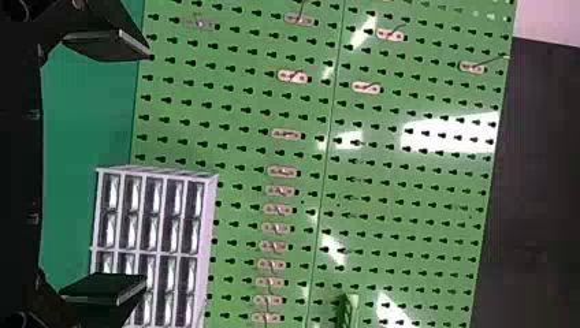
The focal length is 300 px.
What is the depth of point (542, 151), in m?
0.931
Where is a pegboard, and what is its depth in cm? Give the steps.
Position in the image: (385, 152)
Edge pixels: (149, 164), (491, 164)
Size in pixels = 491 - 149 = 342 px
True size ≈ 93.9 cm
Depth = focal length · true size / size in pixels = 300 · 93.9 / 342 = 82.4 cm
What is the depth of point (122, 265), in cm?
60.2
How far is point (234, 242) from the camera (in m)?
0.794
